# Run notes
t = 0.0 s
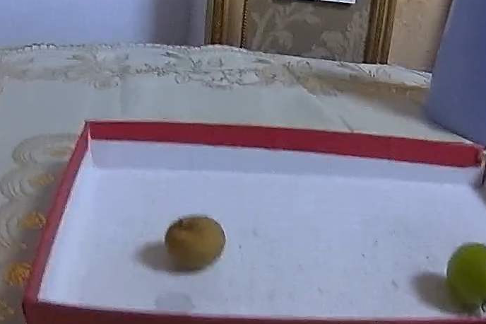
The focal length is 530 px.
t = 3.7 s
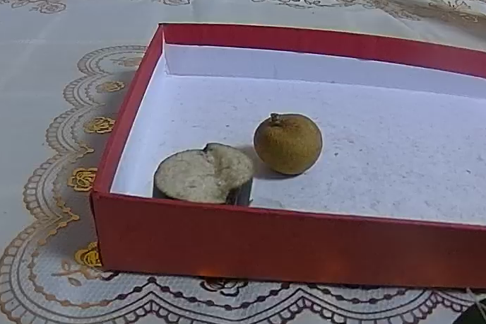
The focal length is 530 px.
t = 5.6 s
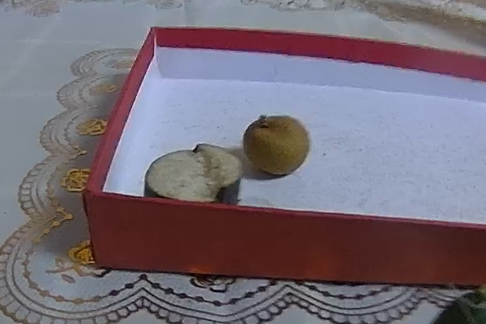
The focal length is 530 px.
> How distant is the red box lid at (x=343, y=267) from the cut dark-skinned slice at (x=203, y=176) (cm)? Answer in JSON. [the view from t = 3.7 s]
{"estimate_cm": 5.6}
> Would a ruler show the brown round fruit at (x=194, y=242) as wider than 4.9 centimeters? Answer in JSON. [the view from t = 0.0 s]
{"estimate": false}
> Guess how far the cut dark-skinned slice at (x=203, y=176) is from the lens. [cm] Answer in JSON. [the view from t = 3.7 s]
{"estimate_cm": 17.3}
